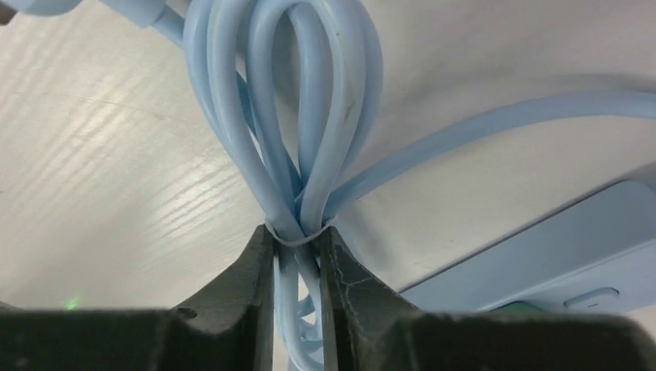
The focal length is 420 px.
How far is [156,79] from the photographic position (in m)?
0.13

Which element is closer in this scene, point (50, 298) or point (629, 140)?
point (629, 140)

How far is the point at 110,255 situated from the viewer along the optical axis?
0.22 metres

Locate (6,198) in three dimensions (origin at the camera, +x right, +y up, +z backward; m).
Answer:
(-0.148, -0.006, -0.182)

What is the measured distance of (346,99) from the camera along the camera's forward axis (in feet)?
0.33

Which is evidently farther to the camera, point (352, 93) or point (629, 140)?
point (629, 140)

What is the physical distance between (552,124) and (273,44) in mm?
93

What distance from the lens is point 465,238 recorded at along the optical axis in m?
0.19

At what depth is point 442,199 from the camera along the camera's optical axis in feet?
0.56

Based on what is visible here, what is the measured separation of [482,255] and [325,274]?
0.12m

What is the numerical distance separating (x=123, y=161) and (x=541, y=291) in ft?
0.56

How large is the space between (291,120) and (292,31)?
0.03 meters

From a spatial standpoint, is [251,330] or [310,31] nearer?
[251,330]

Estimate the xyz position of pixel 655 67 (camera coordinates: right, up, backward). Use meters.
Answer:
(0.093, 0.034, -0.125)

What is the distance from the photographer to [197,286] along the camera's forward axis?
236 millimetres

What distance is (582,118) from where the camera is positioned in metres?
0.14

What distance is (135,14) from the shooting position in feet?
0.32
